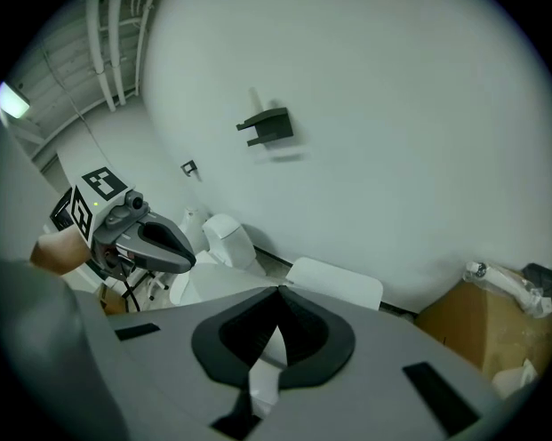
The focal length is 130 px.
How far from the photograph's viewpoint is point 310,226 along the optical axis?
0.659 m

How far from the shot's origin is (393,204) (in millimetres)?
335

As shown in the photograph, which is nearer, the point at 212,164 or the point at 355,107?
the point at 355,107

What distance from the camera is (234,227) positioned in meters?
0.848

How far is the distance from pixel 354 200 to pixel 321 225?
213 millimetres

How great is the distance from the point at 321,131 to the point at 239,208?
0.860m

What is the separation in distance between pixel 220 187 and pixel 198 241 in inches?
37.18

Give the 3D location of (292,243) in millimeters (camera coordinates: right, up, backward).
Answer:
(107, -152, -884)

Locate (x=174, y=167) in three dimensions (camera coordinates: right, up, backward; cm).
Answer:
(-155.8, 81.4, -171.1)

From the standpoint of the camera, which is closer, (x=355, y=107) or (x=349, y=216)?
(x=355, y=107)

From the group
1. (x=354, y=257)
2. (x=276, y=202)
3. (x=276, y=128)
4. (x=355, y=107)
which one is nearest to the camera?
(x=355, y=107)

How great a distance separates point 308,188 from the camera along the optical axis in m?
0.527

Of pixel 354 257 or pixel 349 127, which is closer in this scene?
pixel 349 127

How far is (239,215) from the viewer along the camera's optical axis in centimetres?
117.0

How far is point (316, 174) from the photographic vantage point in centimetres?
46.0

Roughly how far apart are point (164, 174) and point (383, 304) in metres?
2.881

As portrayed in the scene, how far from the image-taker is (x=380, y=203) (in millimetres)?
365

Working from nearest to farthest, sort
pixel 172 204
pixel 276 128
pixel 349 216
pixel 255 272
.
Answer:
pixel 276 128, pixel 349 216, pixel 255 272, pixel 172 204

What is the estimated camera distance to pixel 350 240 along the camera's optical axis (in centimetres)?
54.4

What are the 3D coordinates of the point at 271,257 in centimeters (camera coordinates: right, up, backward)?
(-4.6, -37.7, -134.1)

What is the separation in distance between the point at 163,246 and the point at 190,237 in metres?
1.663

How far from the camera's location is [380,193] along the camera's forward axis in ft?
1.136

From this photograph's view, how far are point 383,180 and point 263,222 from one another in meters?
0.771
